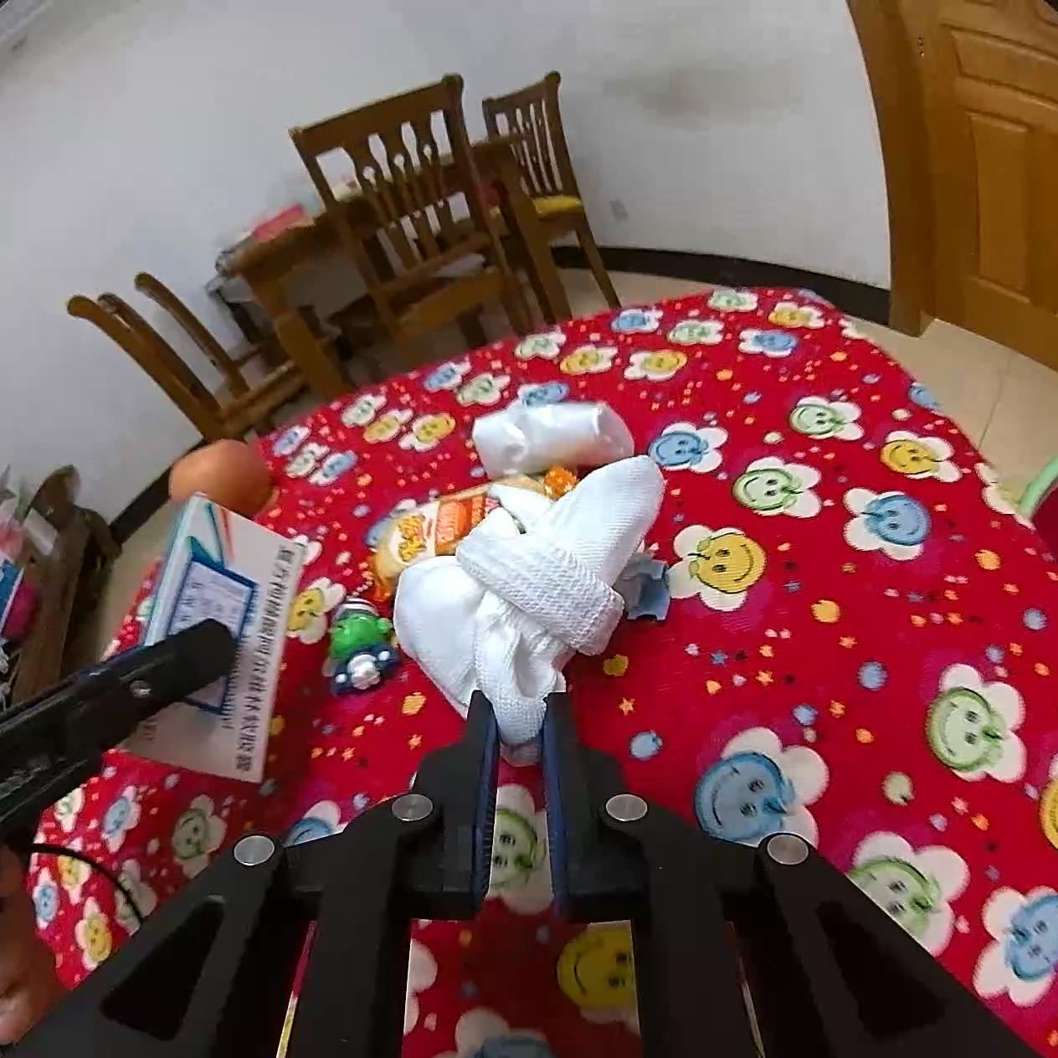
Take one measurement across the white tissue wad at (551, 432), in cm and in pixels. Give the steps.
Real size ≈ 2.7 cm
Edges: (548, 405), (555, 464)
Size in pixels = √((555 − 548)² + (464 − 405)²) = 59 px
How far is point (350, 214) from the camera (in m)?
0.861
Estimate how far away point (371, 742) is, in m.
0.175
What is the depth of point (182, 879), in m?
0.154
